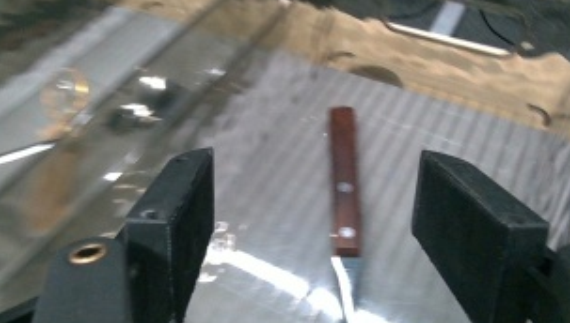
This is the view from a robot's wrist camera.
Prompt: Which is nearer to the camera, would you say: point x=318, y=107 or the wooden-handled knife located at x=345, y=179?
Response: The wooden-handled knife located at x=345, y=179

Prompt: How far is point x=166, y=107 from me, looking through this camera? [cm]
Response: 22.6 cm

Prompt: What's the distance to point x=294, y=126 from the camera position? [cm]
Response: 26.7 cm

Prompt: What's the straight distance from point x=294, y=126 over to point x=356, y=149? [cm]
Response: 4.4 cm

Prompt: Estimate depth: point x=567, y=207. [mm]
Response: 152 mm

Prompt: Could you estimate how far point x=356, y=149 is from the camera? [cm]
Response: 24.8 cm

